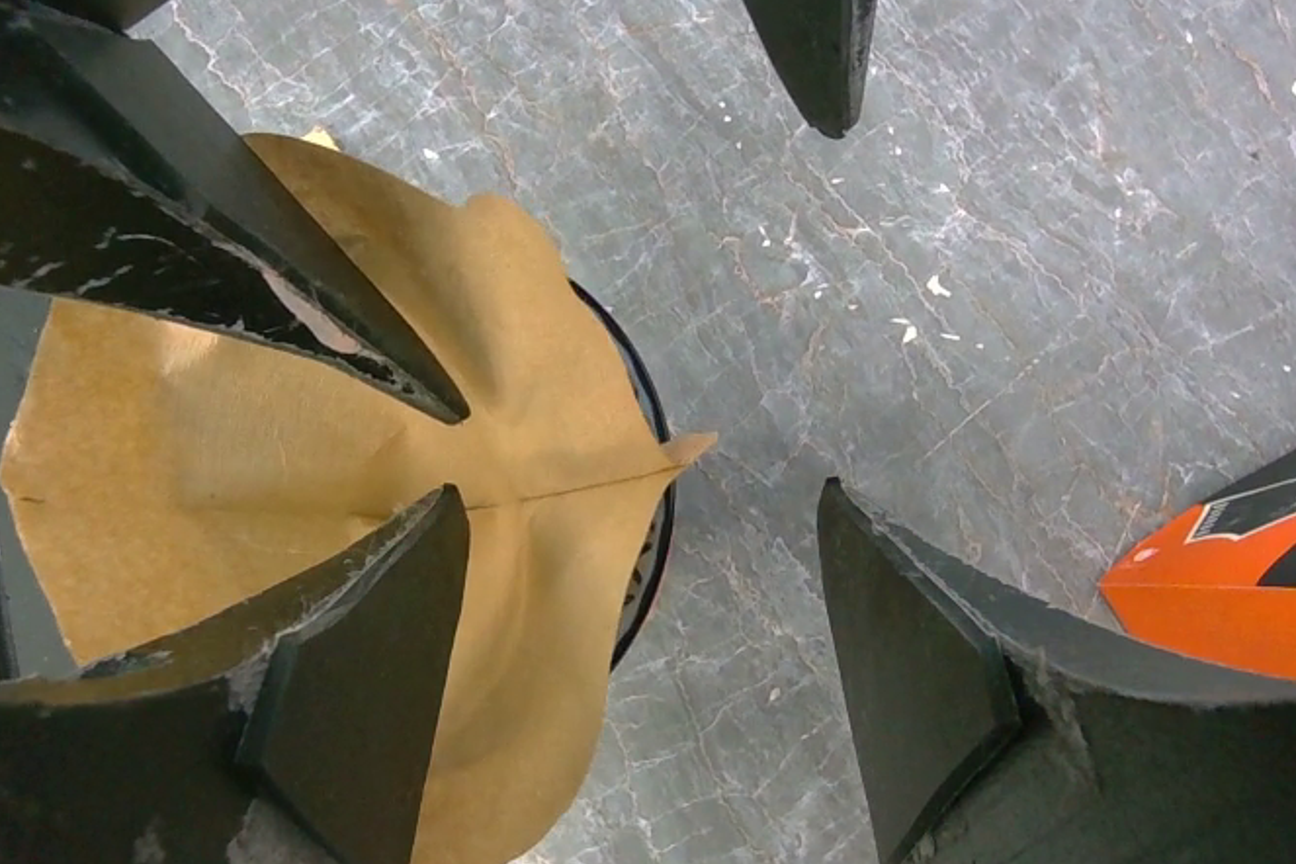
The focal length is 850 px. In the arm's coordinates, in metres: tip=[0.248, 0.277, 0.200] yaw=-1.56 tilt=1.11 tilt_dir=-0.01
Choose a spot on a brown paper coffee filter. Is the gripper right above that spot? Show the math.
Brown paper coffee filter: at (202, 464)
Going straight down, the gripper lands at: (641, 504)
Error right in the image: about -0.078 m
Error up in the image: about 0.007 m
Image right, in the arm's axes = (cos(yaw), sin(yaw)) = (cos(-1.56), sin(-1.56)) = (0.011, -1.000)
Image up, in the arm's axes = (-sin(yaw), cos(yaw)) = (1.000, 0.011)
Move = error right * image right + error up * image up = -0.078 * (0.011, -1.000) + 0.007 * (1.000, 0.011) = (0.006, 0.078) m
New position = tip + move = (0.248, 0.277) + (0.006, 0.078) = (0.254, 0.355) m
Length of the move = sqrt(0.006^2 + 0.078^2) = 0.078 m
Lined up (within 0.02 m)? 0.078 >= 0.02, so no
